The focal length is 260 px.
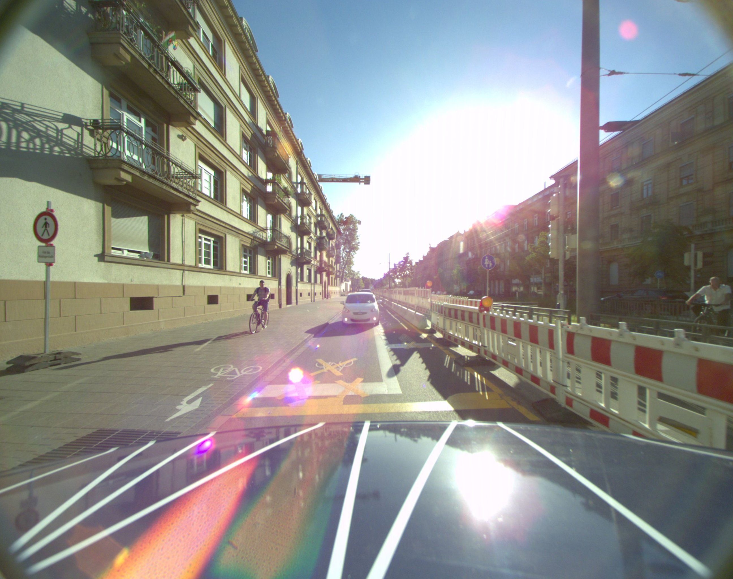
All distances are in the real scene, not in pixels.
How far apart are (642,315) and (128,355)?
19.6 metres

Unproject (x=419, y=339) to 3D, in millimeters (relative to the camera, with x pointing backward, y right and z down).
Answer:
(-8346, 1684, 1522)

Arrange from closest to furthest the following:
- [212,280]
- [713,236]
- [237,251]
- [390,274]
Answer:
[212,280] → [237,251] → [713,236] → [390,274]

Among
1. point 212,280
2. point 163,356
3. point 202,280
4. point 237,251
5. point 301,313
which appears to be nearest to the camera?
point 163,356

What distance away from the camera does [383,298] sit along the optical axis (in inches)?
1264

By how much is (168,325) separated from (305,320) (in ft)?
18.8

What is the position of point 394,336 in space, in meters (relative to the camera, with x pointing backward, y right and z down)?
(-8.98, 0.93, 1.55)

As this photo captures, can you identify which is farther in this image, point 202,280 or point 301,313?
point 301,313

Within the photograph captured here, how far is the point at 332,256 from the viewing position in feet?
152

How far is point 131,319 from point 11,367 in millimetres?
2798

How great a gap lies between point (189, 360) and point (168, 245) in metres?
5.49

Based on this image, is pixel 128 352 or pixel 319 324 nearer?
pixel 128 352

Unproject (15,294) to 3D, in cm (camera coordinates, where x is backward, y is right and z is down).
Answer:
(-519, -710, 4)

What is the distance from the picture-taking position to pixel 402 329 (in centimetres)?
1043

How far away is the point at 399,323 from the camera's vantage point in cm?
1239

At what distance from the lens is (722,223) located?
2045 centimetres

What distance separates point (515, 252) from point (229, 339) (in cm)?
5494

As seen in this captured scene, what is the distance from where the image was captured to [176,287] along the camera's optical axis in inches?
374

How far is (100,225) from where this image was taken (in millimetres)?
6815

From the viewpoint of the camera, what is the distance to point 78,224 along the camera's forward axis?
6.30 meters

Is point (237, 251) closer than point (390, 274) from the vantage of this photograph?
Yes

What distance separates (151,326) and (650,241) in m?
33.8

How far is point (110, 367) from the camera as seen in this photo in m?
5.18
